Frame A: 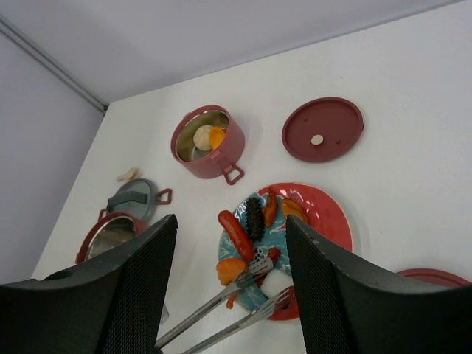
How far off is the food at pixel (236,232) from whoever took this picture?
~46.6 centimetres

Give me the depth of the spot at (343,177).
~47.0 centimetres

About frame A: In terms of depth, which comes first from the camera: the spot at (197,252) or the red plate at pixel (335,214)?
the red plate at pixel (335,214)

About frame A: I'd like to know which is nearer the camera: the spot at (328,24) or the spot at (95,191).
the spot at (328,24)

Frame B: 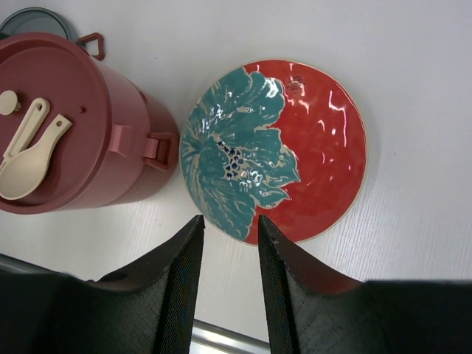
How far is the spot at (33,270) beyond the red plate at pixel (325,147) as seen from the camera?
~8.8 centimetres

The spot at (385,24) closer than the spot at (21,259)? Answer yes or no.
yes

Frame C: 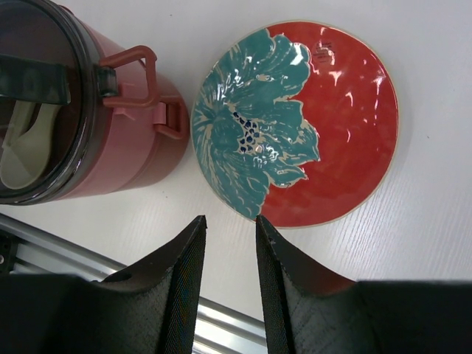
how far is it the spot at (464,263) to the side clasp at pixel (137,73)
~35.7 centimetres

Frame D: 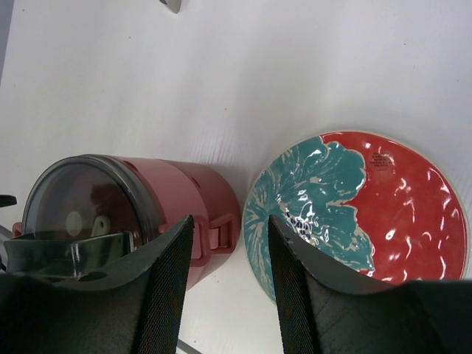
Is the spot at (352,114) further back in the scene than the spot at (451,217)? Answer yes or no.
yes

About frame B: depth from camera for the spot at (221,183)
~35.2 centimetres

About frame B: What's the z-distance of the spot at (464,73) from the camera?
~31.5 centimetres

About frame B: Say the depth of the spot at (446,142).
~31.7 centimetres

